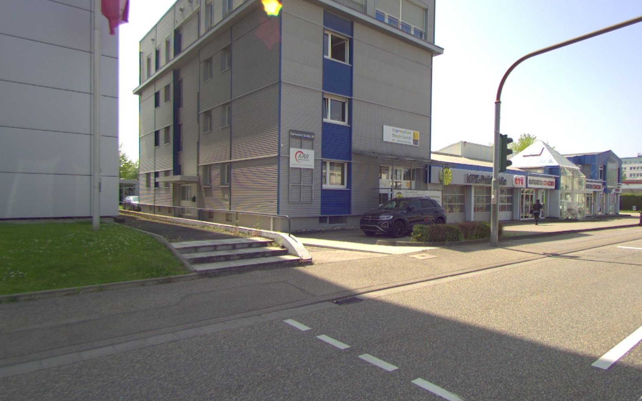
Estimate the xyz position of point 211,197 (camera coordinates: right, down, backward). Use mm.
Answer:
(-5978, -175, -21945)

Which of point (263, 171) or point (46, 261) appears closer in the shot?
point (46, 261)

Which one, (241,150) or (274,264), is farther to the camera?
(241,150)

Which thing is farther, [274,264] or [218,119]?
[218,119]

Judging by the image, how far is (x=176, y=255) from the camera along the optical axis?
7.43 meters

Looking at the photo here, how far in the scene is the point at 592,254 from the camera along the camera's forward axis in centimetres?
1115

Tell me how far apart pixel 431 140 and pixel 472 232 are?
437 inches

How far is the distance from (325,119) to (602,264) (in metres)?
12.0

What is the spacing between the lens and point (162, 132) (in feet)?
94.0

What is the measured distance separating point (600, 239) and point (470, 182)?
10.1 meters

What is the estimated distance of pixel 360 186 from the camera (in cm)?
1940

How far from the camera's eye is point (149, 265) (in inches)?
270

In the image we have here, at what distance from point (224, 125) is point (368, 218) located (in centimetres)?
977

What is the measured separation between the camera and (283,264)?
7.88 m

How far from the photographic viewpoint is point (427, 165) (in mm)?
22629

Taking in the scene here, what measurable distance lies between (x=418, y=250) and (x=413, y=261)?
4.98 ft

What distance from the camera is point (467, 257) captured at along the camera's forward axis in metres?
9.82

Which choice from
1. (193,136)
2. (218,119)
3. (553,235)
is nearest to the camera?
(553,235)

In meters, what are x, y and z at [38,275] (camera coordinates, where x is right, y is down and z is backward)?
(-4.16, 1.06, -5.99)

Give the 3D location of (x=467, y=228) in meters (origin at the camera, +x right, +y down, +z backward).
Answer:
(4.83, 0.87, -12.76)

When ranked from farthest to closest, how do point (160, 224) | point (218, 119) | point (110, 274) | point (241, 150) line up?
point (218, 119) → point (241, 150) → point (160, 224) → point (110, 274)

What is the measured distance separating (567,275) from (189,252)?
7617 mm

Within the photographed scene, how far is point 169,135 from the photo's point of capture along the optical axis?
1094 inches
